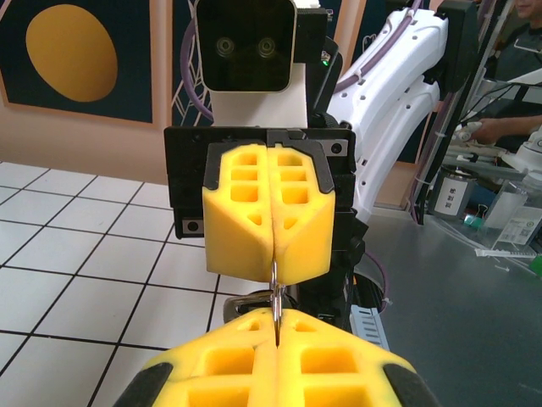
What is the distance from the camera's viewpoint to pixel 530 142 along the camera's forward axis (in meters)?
1.11

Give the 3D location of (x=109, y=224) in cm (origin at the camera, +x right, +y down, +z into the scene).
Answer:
(-27.7, 3.3, 57.9)

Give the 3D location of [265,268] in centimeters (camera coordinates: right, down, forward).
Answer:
(-0.1, 2.0, 10.5)

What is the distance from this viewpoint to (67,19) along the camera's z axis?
24.83 inches

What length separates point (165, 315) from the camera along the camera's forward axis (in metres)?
0.44

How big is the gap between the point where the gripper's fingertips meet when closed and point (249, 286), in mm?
419

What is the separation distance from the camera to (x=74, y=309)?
421mm

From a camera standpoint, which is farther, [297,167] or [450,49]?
[450,49]

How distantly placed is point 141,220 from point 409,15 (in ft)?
1.67

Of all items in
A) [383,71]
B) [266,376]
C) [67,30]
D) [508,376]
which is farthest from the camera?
[67,30]

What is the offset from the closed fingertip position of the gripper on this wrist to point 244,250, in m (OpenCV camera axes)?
(-0.010, -0.019, 0.016)

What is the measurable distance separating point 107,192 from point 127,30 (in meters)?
0.32

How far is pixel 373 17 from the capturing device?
2.009 ft

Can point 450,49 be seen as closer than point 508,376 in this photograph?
Yes

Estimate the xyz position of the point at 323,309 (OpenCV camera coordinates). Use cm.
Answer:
(7.5, 14.5, 47.0)

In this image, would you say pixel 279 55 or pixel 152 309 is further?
pixel 152 309

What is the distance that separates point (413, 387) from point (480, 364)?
0.49 meters

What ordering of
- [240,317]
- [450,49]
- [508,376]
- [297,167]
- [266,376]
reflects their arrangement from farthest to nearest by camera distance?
1. [508,376]
2. [450,49]
3. [297,167]
4. [240,317]
5. [266,376]

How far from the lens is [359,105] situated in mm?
330

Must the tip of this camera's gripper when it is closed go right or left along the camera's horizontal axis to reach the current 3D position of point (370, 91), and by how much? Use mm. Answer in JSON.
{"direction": "right", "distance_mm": 100}

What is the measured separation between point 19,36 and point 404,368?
0.86 metres

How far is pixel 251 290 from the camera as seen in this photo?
1.627 feet

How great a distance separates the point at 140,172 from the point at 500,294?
76.2cm

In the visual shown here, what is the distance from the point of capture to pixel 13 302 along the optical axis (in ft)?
1.37

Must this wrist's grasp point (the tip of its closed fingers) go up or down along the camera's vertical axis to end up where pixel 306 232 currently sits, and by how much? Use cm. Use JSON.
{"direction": "up", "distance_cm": 2.5}

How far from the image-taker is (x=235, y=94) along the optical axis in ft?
0.56
